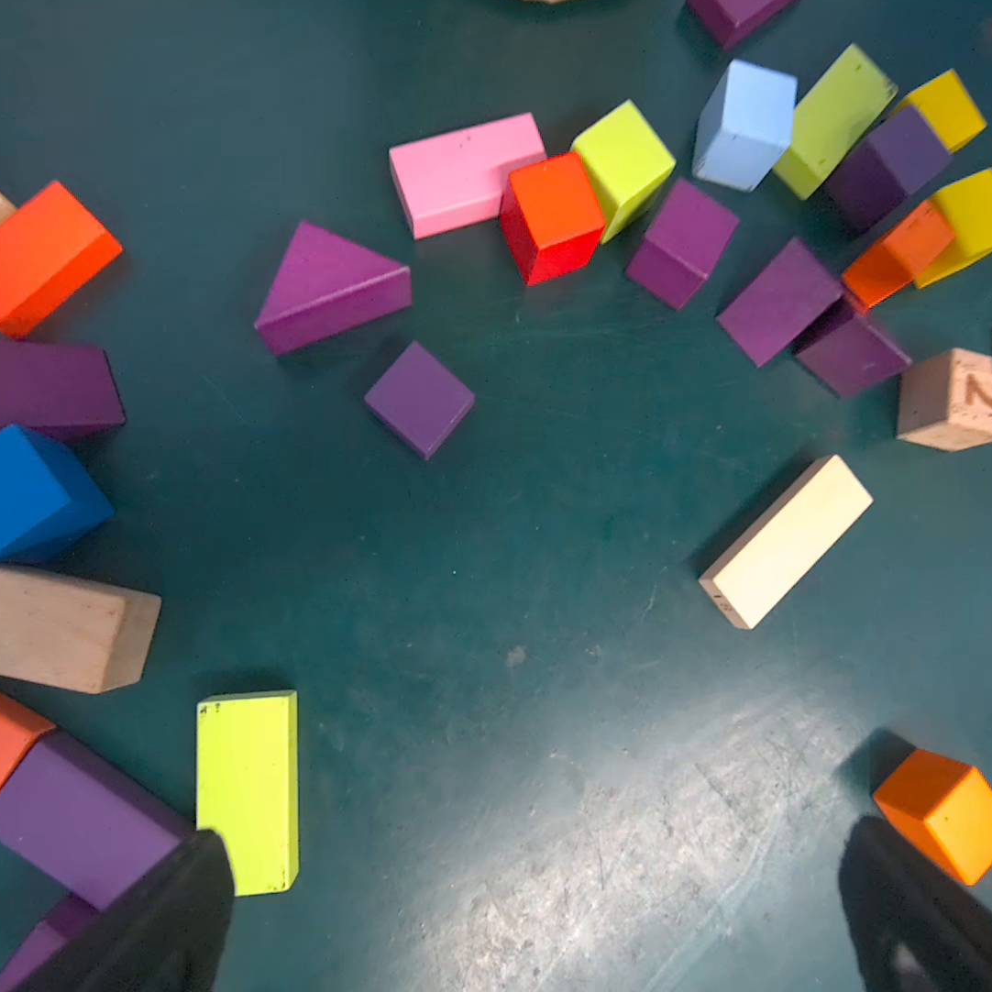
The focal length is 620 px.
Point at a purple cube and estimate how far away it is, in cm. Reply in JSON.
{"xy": [693, 225], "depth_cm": 23.7}
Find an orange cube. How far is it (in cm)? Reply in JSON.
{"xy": [938, 802], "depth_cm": 23.0}
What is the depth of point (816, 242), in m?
0.278
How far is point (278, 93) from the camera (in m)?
0.246
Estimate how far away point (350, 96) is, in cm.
25.1
